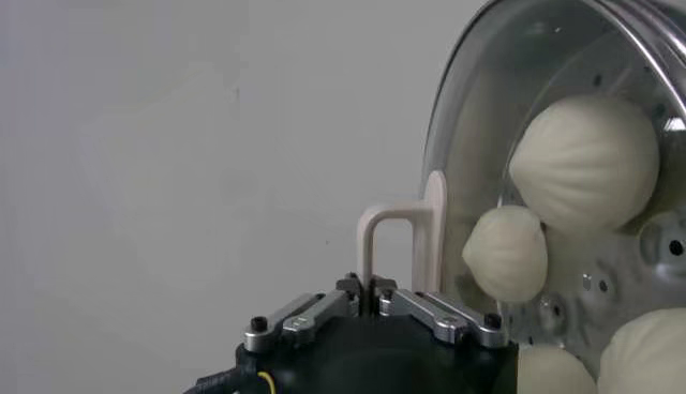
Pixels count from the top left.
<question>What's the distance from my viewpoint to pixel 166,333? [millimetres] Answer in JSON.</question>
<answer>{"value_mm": 588}</answer>
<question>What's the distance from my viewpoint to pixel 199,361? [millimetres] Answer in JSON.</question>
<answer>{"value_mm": 596}</answer>
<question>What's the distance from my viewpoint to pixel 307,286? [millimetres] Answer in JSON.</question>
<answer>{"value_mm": 572}</answer>
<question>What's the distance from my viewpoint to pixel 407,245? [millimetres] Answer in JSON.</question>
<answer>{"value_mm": 561}</answer>
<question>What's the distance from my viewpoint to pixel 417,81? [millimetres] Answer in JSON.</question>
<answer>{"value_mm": 515}</answer>
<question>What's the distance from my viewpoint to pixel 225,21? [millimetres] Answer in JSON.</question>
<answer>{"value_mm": 492}</answer>
